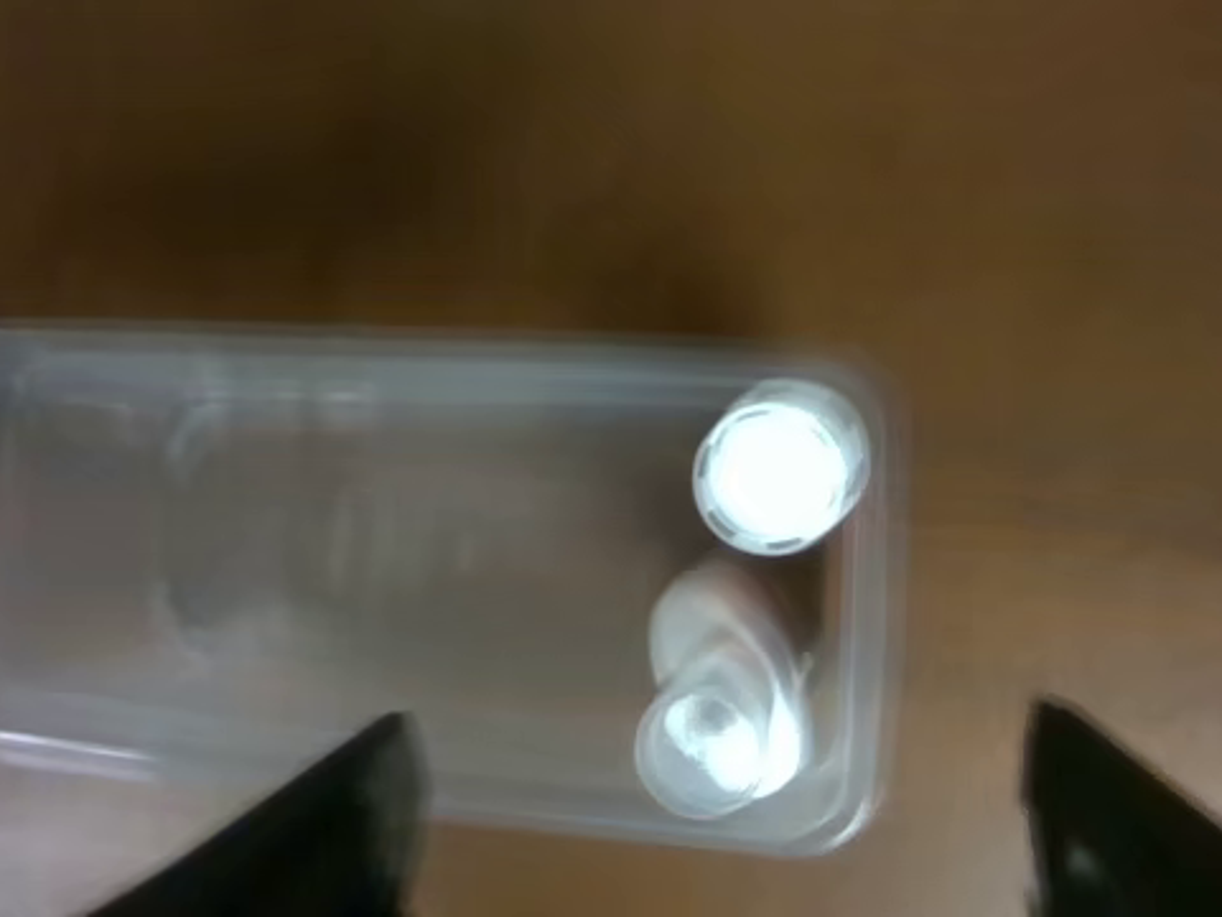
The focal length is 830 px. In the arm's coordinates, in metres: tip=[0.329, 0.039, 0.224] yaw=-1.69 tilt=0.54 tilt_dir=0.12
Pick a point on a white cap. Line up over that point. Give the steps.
White cap: pixel (780, 469)
Spot straight below the gripper: (763, 625)
Offset right in the image ≈ 0.007 m
Offset up in the image ≈ 0.042 m
Image right, in the arm's axes = (cos(yaw), sin(yaw)) = (cos(-1.69), sin(-1.69)) = (-0.119, -0.993)
Image up, in the arm's axes = (-sin(yaw), cos(yaw)) = (0.993, -0.119)
Move = offset right · image right + offset up · image up = 0.007 · (-0.119, -0.993) + 0.042 · (0.993, -0.119) = (0.041, -0.012) m
Target = tip + move = (0.329, 0.039) + (0.041, -0.012) = (0.370, 0.027) m
Distance to move = √(0.041² + (-0.012)²) = 0.043 m
Lined up before the move (within 0.02 m)? 0.043 ≥ 0.02, so no
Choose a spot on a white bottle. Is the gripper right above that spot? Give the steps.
White bottle: pixel (714, 722)
Spot straight below the gripper: (763, 625)
Offset right in the image ≈ -0.010 m
Offset up in the image ≈ -0.019 m
Image right, in the arm's axes = (cos(yaw), sin(yaw)) = (cos(-1.69), sin(-1.69)) = (-0.119, -0.993)
Image up, in the arm's axes = (-sin(yaw), cos(yaw)) = (0.993, -0.119)
Move = offset right · image right + offset up · image up = -0.010 · (-0.119, -0.993) + (-0.019) · (0.993, -0.119) = (-0.018, 0.012) m
Target = tip + move = (0.329, 0.039) + (-0.018, 0.012) = (0.311, 0.051) m
Distance to move = √((-0.018)² + 0.012²) = 0.022 m
Lined up (within 0.02 m)? 0.022 ≥ 0.02, so no
